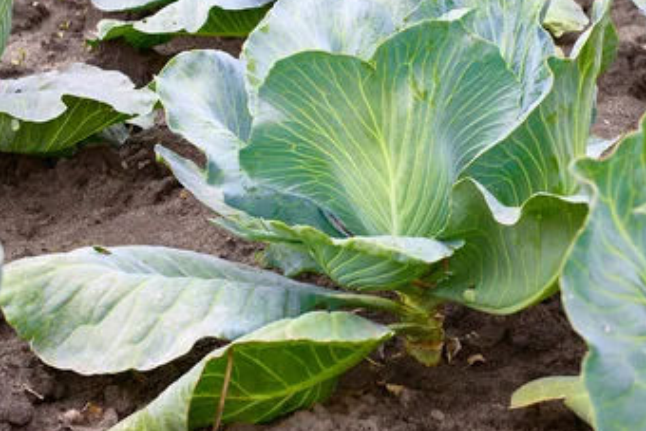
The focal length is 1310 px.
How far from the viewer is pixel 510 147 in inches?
76.1

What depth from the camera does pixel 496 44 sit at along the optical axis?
2056 mm

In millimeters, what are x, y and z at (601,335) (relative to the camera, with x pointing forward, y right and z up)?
(1473, 314, -136)

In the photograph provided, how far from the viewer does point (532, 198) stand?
184cm

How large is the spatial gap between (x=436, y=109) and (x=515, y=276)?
283mm

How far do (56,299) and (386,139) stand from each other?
61 centimetres

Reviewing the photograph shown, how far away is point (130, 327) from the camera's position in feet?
6.96

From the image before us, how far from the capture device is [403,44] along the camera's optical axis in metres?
1.89

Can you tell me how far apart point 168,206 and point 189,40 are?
90 cm

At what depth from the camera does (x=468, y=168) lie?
1968 mm

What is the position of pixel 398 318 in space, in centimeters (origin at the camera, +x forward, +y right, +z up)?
(234, 13, -18)

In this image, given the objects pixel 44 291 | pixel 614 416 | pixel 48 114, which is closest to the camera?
pixel 614 416

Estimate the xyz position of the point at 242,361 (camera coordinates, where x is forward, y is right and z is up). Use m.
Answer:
(1.98, -0.12, -0.22)

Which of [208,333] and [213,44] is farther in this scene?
[213,44]

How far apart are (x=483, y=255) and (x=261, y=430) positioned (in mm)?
454

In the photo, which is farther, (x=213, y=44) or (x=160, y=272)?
(x=213, y=44)

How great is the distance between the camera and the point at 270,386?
204 cm

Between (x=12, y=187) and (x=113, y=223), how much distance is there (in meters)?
0.32

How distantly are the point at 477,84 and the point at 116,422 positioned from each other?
0.81 meters

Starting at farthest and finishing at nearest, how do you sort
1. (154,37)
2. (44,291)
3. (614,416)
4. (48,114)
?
1. (154,37)
2. (48,114)
3. (44,291)
4. (614,416)

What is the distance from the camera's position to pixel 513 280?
1999mm

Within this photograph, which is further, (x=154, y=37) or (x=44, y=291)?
(x=154, y=37)

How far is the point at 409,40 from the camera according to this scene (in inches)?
74.3
